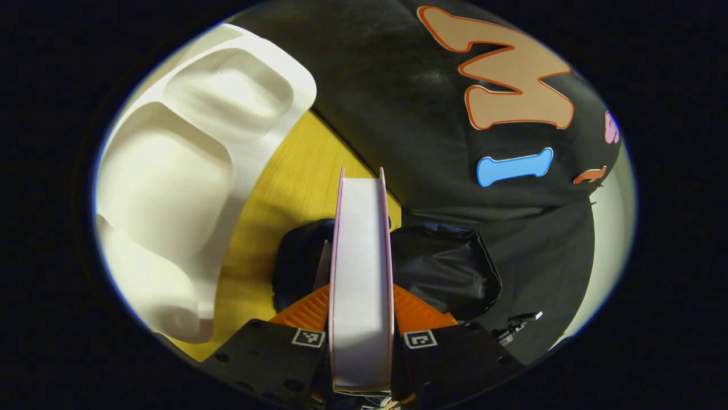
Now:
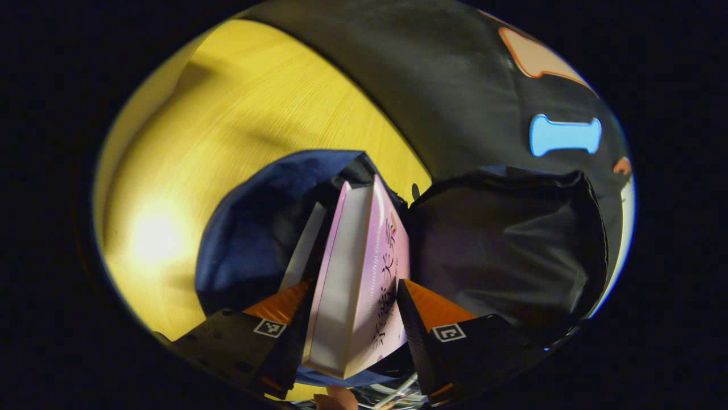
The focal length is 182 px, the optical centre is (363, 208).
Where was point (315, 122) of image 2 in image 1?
[320, 184]
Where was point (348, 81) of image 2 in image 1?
[337, 142]
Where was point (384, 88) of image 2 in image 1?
[365, 148]
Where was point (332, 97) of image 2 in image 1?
[328, 160]
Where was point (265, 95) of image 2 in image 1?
[287, 167]
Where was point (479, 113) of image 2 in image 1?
[435, 163]
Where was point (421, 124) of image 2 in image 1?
[391, 172]
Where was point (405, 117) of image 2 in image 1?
[379, 167]
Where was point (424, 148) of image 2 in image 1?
[393, 187]
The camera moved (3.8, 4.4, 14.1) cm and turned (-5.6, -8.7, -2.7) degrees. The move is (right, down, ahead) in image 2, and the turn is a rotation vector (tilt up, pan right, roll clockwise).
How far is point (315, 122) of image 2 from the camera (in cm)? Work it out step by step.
Same point in image 1: (320, 184)
Lens distortion: too large to triangulate
Estimated depth ≈ 22.8 cm
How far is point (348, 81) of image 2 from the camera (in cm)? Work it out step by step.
Same point in image 1: (337, 142)
Lens distortion: too large to triangulate
Estimated depth ≈ 26.7 cm
